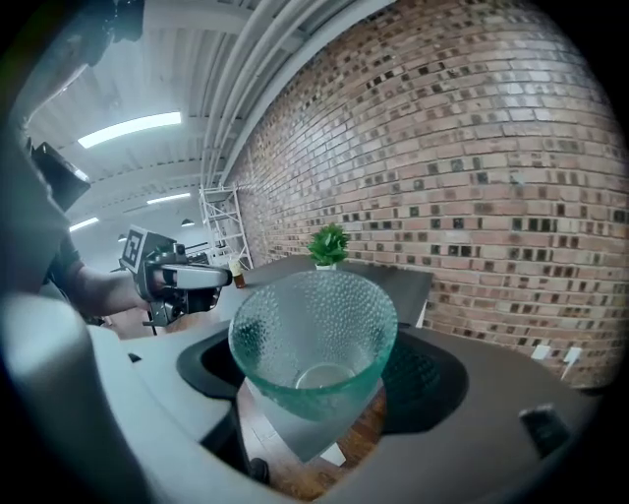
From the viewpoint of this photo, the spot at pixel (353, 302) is 10 centimetres away.
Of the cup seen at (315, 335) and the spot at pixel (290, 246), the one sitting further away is the spot at pixel (290, 246).
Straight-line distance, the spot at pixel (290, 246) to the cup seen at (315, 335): 141 centimetres.
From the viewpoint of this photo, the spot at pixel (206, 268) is 19 centimetres away.
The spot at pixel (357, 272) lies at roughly 80 centimetres from the camera.
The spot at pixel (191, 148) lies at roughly 206 centimetres from the camera.
